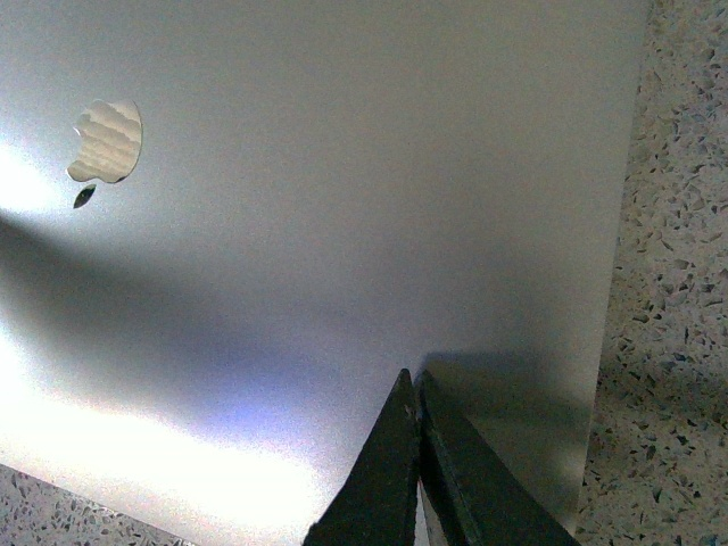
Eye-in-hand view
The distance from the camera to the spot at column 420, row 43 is 0.107 meters.
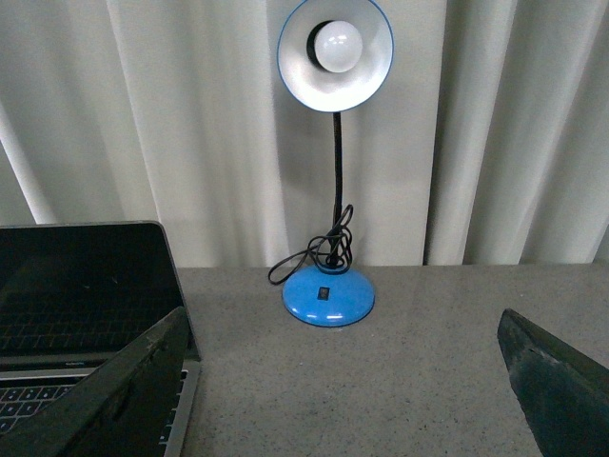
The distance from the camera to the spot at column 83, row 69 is 0.521 meters.
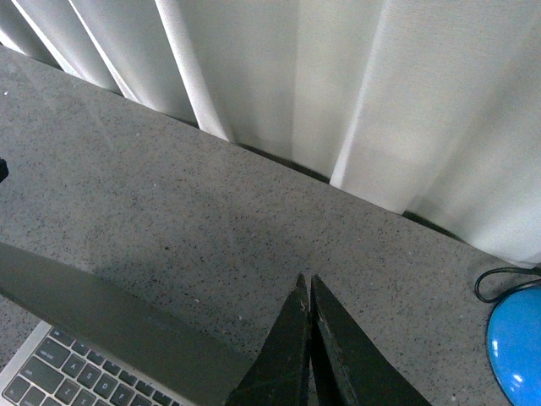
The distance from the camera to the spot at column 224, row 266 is 0.363 meters.
